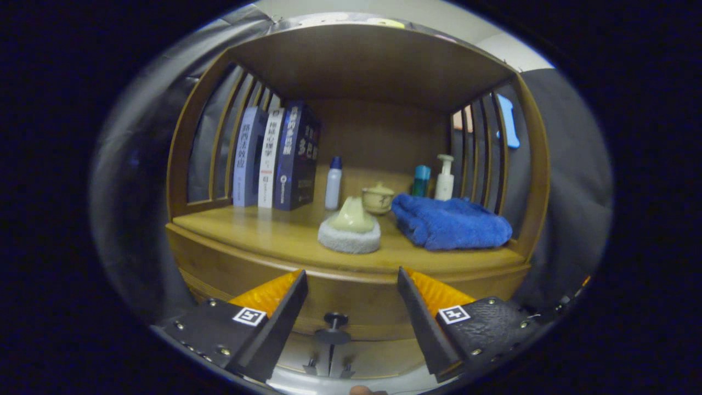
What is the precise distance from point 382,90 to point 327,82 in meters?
0.148

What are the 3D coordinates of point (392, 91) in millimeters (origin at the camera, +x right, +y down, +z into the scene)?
(96, -343, 376)

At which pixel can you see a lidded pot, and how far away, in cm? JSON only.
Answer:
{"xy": [377, 198], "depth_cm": 38.8}

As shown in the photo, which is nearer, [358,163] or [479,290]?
[479,290]

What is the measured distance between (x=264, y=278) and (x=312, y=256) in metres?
0.059

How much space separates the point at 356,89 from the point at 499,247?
1.720 feet

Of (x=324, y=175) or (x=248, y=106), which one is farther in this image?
(x=324, y=175)

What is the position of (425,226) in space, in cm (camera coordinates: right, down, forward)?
(8.7, 3.1, 21.3)

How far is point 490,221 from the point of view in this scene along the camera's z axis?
8.23 inches

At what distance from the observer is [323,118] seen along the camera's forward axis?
468mm

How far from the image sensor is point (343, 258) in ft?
0.563

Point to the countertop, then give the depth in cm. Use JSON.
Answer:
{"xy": [263, 232], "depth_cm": 21.0}

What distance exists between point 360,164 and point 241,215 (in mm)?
343

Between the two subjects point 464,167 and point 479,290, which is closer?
point 479,290

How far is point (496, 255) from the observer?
19.0 cm

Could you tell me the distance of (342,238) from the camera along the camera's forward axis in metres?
0.184

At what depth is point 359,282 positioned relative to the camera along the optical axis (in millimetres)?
145

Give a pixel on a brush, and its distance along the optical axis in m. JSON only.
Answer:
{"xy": [350, 227], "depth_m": 0.194}

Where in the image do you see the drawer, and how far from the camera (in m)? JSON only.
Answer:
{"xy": [351, 307], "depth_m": 0.148}

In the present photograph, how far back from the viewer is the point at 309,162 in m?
0.426

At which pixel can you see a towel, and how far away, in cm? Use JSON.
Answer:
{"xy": [449, 222], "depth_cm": 20.2}

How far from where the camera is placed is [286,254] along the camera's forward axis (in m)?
0.163
